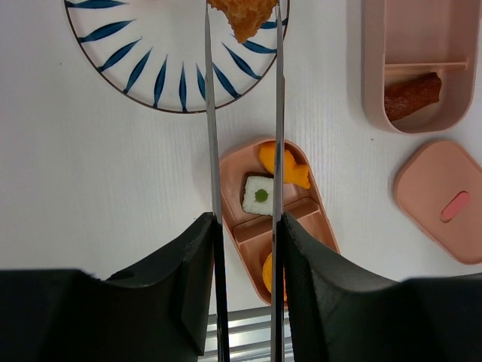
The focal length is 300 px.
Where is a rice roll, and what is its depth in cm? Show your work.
Pixel: (258, 188)
Edge pixels: (257, 214), (258, 175)
Size in pixels = √((258 − 257)² + (214 − 175)²) = 39 px
True size ≈ 4.1 cm
Depth = focal length × true size / size in pixels = 300 × 4.1 / 39 = 31.5 cm
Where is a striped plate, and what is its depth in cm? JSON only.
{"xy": [144, 44], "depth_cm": 27.9}
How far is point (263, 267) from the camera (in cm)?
34.3
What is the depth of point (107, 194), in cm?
31.6
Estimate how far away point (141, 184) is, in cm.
31.8
